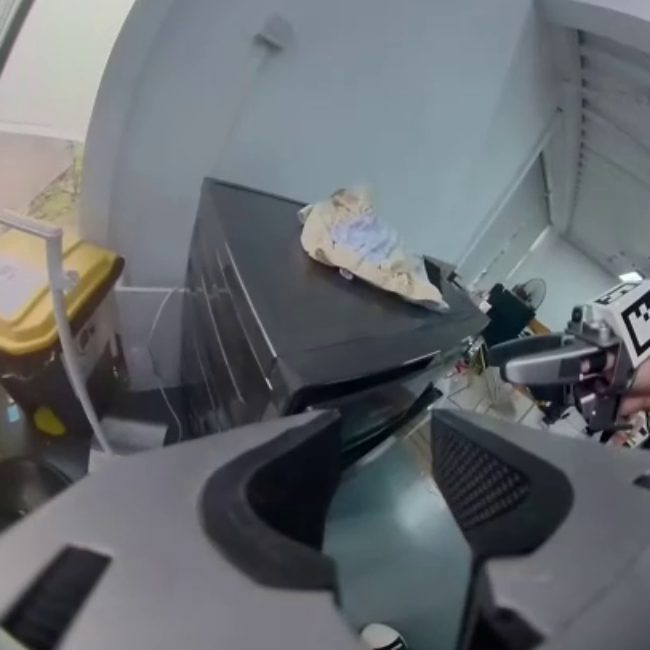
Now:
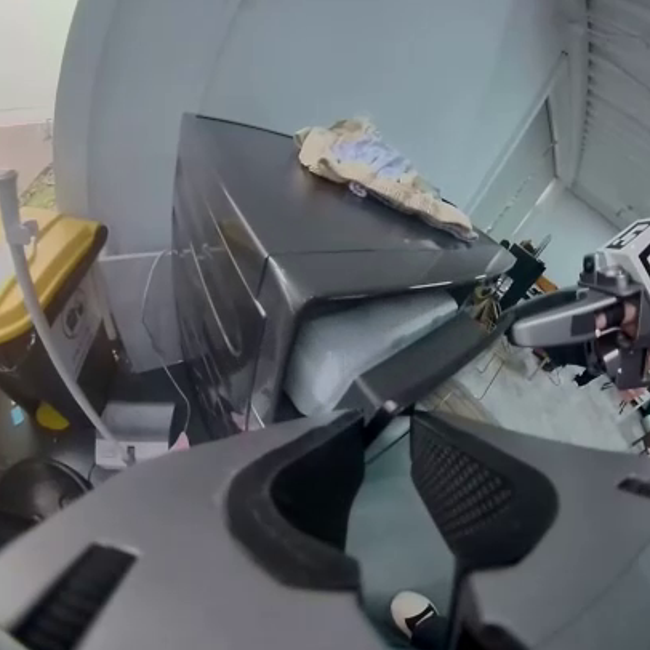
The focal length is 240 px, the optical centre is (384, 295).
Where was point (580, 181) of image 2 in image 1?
[573, 228]
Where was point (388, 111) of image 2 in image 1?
[387, 170]
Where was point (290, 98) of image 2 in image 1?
[299, 158]
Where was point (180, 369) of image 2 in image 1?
[176, 393]
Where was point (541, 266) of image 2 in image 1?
[532, 312]
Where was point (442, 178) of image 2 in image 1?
[436, 227]
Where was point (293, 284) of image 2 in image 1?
[294, 376]
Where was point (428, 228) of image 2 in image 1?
[404, 304]
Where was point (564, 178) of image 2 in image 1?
[558, 225]
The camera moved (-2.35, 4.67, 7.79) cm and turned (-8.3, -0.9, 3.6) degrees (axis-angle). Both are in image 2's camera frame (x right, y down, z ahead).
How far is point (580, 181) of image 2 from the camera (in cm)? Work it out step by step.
Same point in image 1: (573, 228)
Lens distortion: too large to triangulate
Estimated depth ≈ 414.6 cm
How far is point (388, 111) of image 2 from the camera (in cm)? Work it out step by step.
Same point in image 1: (387, 170)
Lens distortion: too large to triangulate
Estimated depth ≈ 83.0 cm
